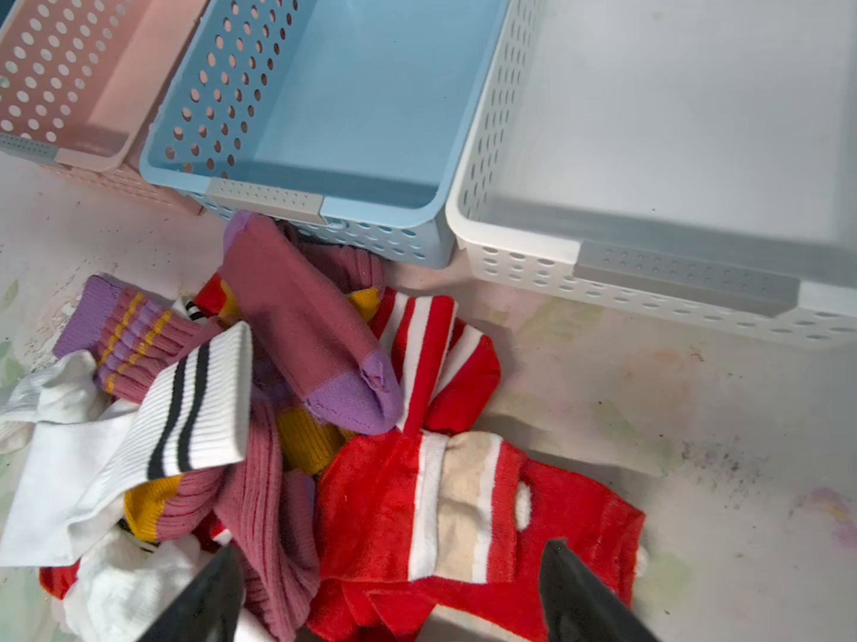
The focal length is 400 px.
Prompt: In the direction the gripper is pointing, how far off is the white basket @ x=701, y=167? A rough figure will do. Reply in plain English.
Response: Approx. 21 cm.

Prompt: Tell me the sideways offset of the white basket @ x=701, y=167 relative to the end effector. A rough figure will do. Reply in plain English.
Response: 20 cm right, approximately.

Prompt: Gripper-frame vertical error to the white basket @ x=701, y=167? A rough figure will do. Reply in plain English.
Response: You need 6 cm up.

